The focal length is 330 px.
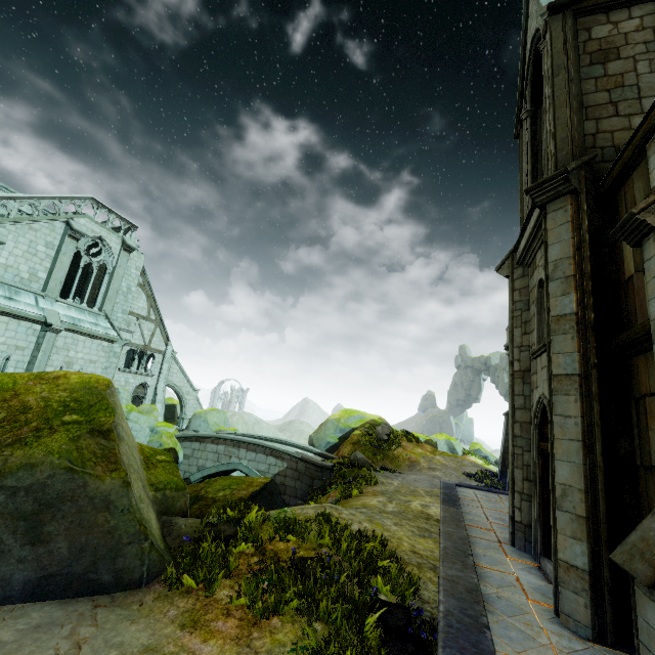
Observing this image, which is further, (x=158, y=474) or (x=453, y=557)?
(x=158, y=474)

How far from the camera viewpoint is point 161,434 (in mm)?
21594

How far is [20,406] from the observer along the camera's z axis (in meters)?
6.73

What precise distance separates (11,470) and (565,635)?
364 inches

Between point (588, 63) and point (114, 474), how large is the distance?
47.2ft

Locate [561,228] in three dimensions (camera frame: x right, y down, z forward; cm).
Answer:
(503, -213, 705)

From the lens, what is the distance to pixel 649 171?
576 cm

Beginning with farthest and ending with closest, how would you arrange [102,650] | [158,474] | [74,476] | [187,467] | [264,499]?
[187,467] > [264,499] > [158,474] > [74,476] > [102,650]

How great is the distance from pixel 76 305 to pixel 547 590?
23.5 m

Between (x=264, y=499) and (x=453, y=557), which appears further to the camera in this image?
(x=264, y=499)

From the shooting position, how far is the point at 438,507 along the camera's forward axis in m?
12.9

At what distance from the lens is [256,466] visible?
20.0 metres

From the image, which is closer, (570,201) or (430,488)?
(570,201)

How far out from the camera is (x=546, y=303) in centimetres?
715

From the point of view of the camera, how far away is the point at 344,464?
1912cm

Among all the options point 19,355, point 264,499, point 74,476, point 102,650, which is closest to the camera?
point 102,650

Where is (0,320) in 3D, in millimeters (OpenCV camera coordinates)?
(-15257, -310, 15281)

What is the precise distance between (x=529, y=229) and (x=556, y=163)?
185 centimetres

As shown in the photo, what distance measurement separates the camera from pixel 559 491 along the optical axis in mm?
5961

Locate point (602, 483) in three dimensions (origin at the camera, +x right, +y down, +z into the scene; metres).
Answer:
(4.68, 2.66, 5.58)

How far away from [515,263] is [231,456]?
1875 cm

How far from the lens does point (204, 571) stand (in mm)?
5457

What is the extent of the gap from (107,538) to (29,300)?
16447 mm
